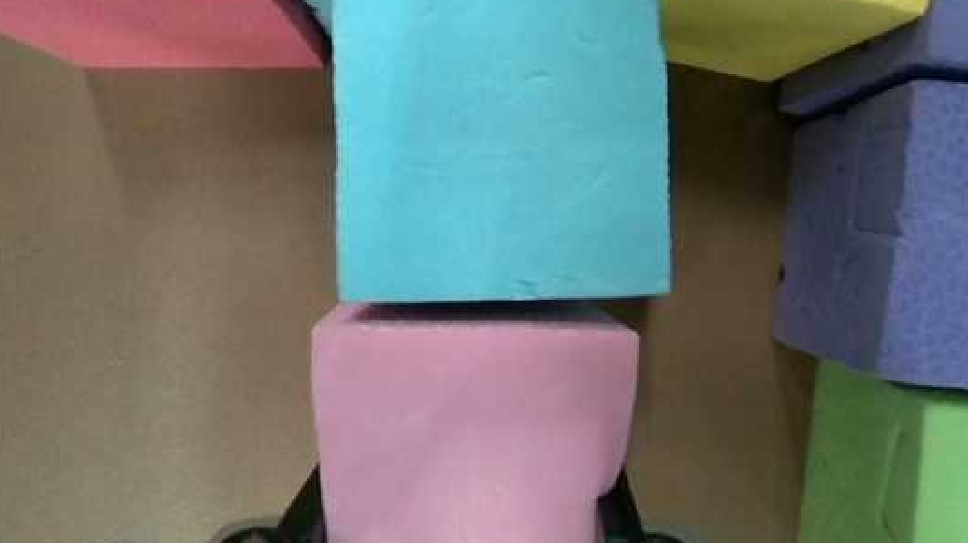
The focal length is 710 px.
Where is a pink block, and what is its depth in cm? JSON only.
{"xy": [469, 480], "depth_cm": 12.8}
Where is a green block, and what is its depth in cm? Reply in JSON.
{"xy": [945, 523], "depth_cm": 13.6}
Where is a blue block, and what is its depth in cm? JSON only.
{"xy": [502, 137], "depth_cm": 12.5}
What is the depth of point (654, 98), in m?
0.127
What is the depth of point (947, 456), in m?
0.136
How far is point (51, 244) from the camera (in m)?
0.176
